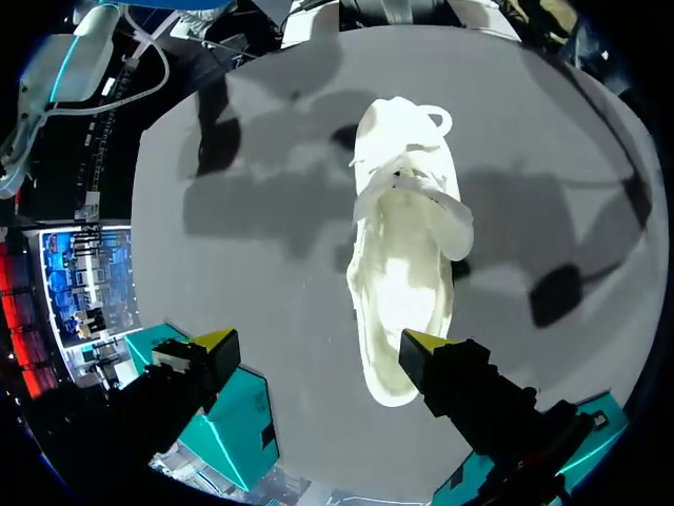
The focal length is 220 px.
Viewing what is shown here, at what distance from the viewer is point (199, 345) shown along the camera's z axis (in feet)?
0.245

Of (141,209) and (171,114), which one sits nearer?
(171,114)

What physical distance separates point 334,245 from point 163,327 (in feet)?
1.710

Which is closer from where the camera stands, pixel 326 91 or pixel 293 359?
pixel 326 91

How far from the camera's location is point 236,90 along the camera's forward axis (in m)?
0.321

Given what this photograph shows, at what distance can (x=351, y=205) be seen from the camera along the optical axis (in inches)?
10.28

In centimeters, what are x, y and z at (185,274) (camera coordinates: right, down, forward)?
(-30.7, 4.7, 40.5)

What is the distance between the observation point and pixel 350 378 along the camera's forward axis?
28.0cm

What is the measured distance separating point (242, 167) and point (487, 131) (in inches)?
13.95

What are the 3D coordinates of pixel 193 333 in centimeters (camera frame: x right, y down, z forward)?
(-31.3, 18.6, 41.9)

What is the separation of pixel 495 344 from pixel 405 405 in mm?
150

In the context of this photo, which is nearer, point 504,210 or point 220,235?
point 504,210

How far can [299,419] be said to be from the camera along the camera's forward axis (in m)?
0.325

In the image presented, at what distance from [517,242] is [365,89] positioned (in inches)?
10.68

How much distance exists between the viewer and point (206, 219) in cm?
36.2

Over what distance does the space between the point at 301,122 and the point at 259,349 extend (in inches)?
14.21

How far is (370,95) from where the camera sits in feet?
0.779

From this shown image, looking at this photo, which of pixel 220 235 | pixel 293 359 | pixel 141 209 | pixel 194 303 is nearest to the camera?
pixel 293 359

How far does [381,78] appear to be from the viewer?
228mm

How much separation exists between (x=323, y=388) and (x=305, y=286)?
6.55 inches

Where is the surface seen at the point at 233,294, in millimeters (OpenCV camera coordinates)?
(-163, 71, 349)

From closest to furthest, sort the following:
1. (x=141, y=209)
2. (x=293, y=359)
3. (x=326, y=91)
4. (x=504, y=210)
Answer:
1. (x=504, y=210)
2. (x=326, y=91)
3. (x=293, y=359)
4. (x=141, y=209)

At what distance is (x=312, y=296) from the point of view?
11.46 inches
